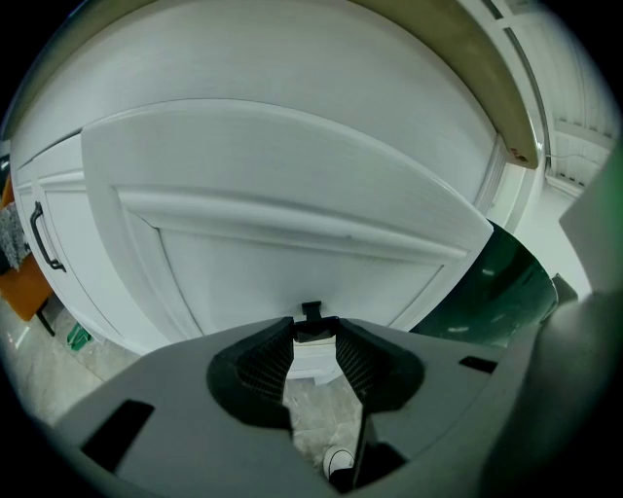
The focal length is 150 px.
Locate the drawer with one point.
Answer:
[291, 243]

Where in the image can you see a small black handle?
(310, 314)

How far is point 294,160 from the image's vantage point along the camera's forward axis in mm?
54

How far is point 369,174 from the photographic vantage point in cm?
6.1

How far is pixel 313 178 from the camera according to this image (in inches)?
2.33

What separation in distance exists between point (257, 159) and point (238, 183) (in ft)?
0.043

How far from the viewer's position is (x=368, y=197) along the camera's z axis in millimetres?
67

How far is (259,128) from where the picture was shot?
0.146 feet

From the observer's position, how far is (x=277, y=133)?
0.047m

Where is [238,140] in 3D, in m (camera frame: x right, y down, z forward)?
(-0.029, -0.042, 0.046)

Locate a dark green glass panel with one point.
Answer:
[505,287]

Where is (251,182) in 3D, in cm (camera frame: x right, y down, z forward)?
(-2.6, -2.8, 5.6)

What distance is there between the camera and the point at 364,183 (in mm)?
63

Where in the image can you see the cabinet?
[58,194]

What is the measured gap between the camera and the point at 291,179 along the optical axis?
0.058 meters

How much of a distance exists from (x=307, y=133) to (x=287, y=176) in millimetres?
19

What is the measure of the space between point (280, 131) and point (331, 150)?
0.021 meters
